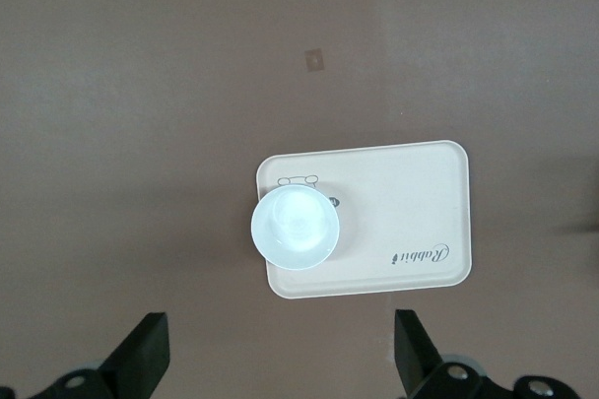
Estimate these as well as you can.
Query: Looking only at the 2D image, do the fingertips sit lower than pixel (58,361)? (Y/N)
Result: N.
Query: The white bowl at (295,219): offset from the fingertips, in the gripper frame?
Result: Left by 0.8 cm, down by 3.7 cm and forward by 38.6 cm.
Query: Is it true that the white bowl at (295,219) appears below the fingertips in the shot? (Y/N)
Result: N.
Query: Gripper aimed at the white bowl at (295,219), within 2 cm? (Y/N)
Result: N.
